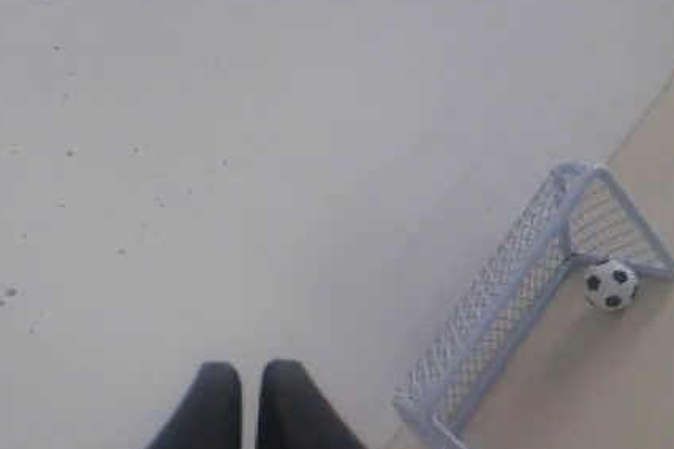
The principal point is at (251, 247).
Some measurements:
Input: From the gripper camera's point of view, where exactly is the goal? Please answer with x, y, z in inches using the axes x right, y down, z forward.
Output: (4.7, 3.1, 18.3)
Input: What translation vector, in inches, points from the camera to the soccer ball? Axes: x right, y down, z forward.
Output: (10.4, 1.0, 22.7)
